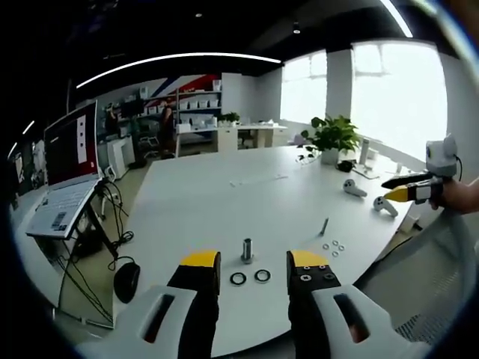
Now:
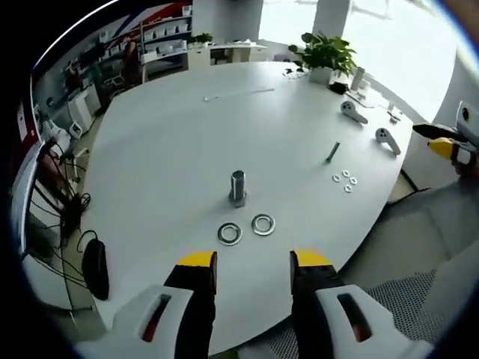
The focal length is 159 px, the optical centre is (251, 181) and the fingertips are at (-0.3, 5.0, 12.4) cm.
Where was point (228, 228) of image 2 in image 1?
[238, 276]
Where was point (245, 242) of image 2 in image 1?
[248, 285]
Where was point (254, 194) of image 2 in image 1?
[260, 256]
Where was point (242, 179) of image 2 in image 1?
[250, 244]
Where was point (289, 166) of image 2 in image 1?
[288, 238]
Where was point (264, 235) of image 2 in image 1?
[263, 283]
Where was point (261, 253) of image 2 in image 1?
[260, 294]
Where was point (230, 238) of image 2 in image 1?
[238, 281]
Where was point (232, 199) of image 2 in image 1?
[243, 258]
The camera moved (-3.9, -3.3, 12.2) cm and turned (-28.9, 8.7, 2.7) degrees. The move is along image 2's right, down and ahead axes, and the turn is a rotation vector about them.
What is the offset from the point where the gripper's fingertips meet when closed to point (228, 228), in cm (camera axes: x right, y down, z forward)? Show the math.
Match in image 1: (238, 276)
Lens distortion: too large to triangulate
Depth ≈ 23.1 cm
Right of the camera ≈ -3.5 cm
Down from the camera ≈ 7.1 cm
Offset = (right, down, depth) − fingertips = (-3.5, 7.1, 23.1) − (-0.3, 5.0, 12.4) = (-3.2, 2.1, 10.7) cm
Between the fingers? no
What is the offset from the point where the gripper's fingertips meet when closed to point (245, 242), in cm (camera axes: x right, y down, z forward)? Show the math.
Match in image 1: (248, 285)
Lens distortion: too large to triangulate
Depth ≈ 22.0 cm
Right of the camera ≈ -1.0 cm
Down from the camera ≈ 8.9 cm
Offset = (right, down, depth) − fingertips = (-1.0, 8.9, 22.0) − (-0.3, 5.0, 12.4) = (-0.7, 3.9, 9.6) cm
Between the fingers? no
